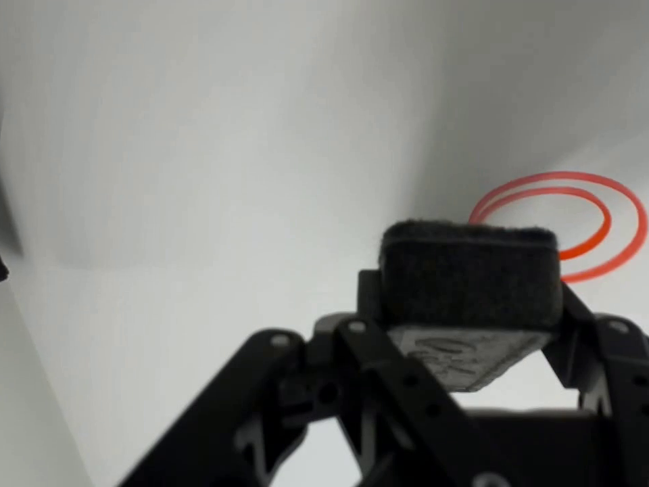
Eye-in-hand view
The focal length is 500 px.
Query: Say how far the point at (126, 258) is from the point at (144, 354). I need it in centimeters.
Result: approximately 13.0 cm
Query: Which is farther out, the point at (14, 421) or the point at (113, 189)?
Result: the point at (14, 421)
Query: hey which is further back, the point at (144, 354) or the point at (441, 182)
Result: the point at (144, 354)
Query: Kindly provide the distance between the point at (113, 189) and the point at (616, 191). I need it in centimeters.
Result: approximately 47.4 cm
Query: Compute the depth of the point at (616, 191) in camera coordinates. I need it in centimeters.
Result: approximately 22.7 cm
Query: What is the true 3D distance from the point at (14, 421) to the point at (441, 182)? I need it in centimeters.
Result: approximately 91.6 cm
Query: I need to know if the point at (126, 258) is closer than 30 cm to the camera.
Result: no
